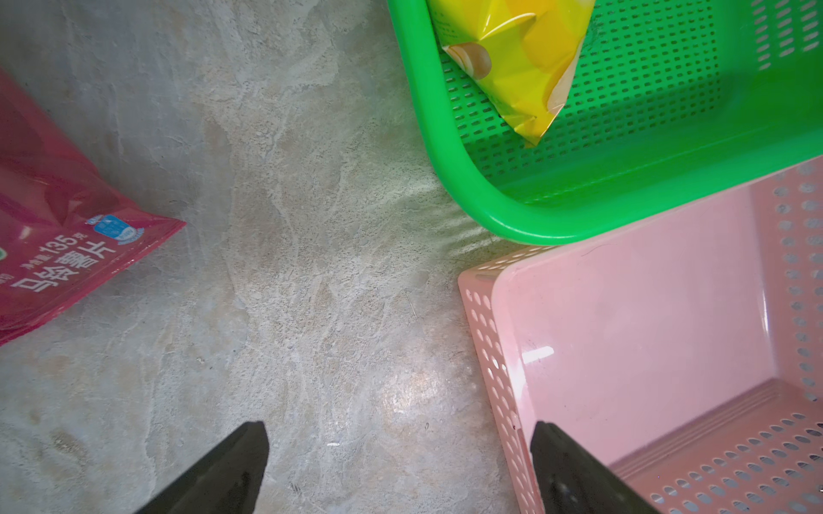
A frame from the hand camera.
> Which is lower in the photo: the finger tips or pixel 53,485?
Pixel 53,485
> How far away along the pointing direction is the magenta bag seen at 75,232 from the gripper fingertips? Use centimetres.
Approximately 6 centimetres
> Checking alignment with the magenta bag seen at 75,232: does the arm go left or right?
Left
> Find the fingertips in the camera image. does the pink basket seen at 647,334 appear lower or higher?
Higher
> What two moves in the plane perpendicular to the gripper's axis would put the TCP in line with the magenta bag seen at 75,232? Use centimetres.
Left 15 centimetres / up 4 centimetres
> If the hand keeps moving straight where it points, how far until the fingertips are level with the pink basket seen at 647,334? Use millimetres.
Approximately 147 millimetres
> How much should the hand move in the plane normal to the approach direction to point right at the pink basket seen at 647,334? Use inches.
Right 9 inches / down 3 inches
